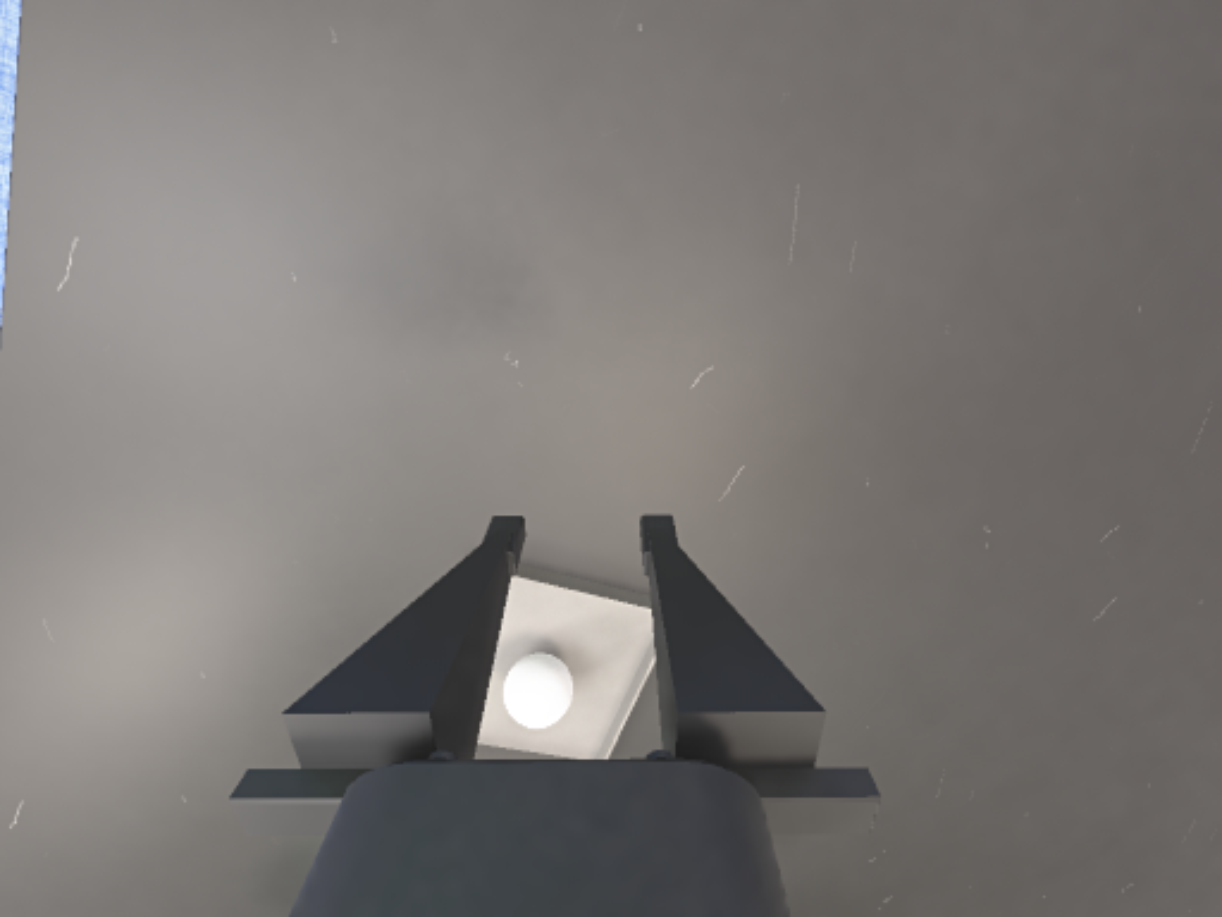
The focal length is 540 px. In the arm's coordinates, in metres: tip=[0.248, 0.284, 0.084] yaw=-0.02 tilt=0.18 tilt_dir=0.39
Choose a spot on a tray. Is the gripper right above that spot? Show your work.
Tray: pixel (593, 655)
Where the gripper would land: (555, 409)
Offset right in the picture ≈ 0.018 m
Offset up in the picture ≈ -0.170 m
Picture right, in the arm's axes = (cos(yaw), sin(yaw)) = (cos(-0.02), sin(-0.02)) = (1.000, -0.020)
Picture up, in the arm's axes = (-sin(yaw), cos(yaw)) = (0.020, 1.000)
Move = offset right × picture right + offset up × picture up = 0.018 × (1.000, -0.020) + (-0.170) × (0.020, 1.000) = (0.015, -0.170) m
Target = tip + move = (0.248, 0.284) + (0.015, -0.170) = (0.263, 0.114) m
Distance to move = √(0.015² + (-0.170)²) = 0.171 m
Lined up (within 0.02 m)? 0.171 ≥ 0.02, so no
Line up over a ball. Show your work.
Ball: pixel (538, 691)
Where the gripper would land: (555, 409)
Offset right in the picture ≈ -0.019 m
Offset up in the picture ≈ -0.159 m
Picture right, in the arm's axes = (cos(yaw), sin(yaw)) = (cos(-0.02), sin(-0.02)) = (1.000, -0.020)
Picture up, in the arm's axes = (-sin(yaw), cos(yaw)) = (0.020, 1.000)
Move = offset right × picture right + offset up × picture up = -0.019 × (1.000, -0.020) + (-0.159) × (0.020, 1.000) = (-0.022, -0.159) m
Target = tip + move = (0.248, 0.284) + (-0.022, -0.159) = (0.226, 0.125) m
Distance to move = √((-0.022)² + (-0.159)²) = 0.161 m
Lined up already (within 0.02 m)? 0.161 ≥ 0.02, so no
